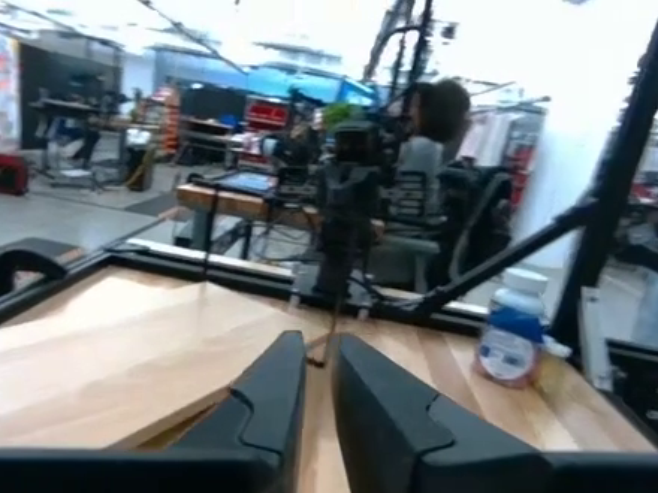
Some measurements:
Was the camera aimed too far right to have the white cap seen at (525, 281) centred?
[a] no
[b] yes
a
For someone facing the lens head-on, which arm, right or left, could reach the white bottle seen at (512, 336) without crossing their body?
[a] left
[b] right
a
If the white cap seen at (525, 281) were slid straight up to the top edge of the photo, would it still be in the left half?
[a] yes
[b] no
b
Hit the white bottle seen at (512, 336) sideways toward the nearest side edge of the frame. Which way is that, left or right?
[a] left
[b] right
b
